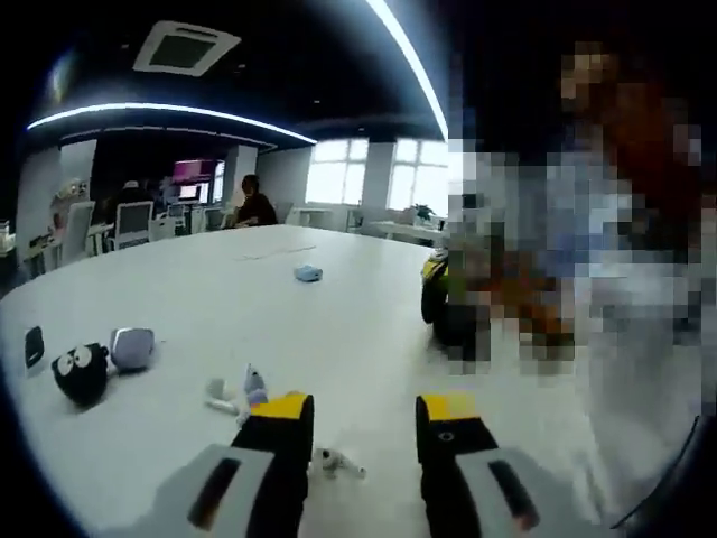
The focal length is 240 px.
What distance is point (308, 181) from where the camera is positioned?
516.9 centimetres

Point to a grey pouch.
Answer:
[132, 348]

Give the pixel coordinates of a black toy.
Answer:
(81,373)

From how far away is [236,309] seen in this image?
28.8 cm

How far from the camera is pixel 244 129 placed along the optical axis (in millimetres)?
3800

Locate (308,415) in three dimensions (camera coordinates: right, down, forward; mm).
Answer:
(-24, 58, 91)

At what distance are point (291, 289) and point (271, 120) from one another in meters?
4.758

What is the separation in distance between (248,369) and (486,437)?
7.56 inches

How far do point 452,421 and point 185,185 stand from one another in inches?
138.90

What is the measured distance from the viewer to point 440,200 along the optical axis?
4.311m

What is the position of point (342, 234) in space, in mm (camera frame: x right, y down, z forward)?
(-97, -225, 1062)

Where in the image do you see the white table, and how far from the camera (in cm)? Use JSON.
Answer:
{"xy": [336, 291], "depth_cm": 39.5}

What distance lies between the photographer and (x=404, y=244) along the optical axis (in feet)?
3.201

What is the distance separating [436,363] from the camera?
22.8cm

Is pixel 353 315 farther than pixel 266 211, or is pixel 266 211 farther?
pixel 266 211

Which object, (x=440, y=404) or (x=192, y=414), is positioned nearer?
(x=440, y=404)

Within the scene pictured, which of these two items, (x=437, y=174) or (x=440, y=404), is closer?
(x=440, y=404)

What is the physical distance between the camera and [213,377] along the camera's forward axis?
6.51 inches

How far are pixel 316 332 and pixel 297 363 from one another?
0.061 meters

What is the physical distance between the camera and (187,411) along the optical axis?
0.400ft
